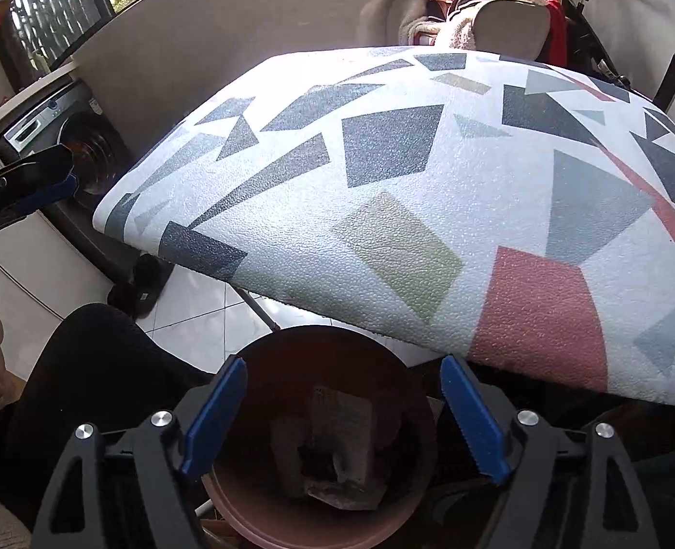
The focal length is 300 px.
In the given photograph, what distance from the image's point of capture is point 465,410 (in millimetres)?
87

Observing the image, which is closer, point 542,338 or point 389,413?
point 542,338

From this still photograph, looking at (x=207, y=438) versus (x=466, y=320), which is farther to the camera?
(x=466, y=320)

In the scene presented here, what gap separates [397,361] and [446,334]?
0.505 feet

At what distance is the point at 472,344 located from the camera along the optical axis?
0.446 feet

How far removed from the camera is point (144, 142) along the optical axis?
3.669ft

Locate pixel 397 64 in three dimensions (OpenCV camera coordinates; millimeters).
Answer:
(95, -345, 392)

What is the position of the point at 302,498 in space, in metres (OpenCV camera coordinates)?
(-0.052, 0.318, 0.335)

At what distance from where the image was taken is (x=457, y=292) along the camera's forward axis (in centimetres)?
14.8

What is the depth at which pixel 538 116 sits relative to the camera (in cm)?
23.2

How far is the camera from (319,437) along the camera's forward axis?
358 millimetres

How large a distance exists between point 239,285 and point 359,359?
18.8 cm

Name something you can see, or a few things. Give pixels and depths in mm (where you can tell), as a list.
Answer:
- crumpled paper trash [340, 450]: 337 mm
- brown bin [321, 537]

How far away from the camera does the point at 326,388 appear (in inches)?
13.95

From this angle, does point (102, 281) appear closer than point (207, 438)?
No

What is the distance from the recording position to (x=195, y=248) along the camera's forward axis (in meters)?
0.23

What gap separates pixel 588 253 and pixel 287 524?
0.39 metres
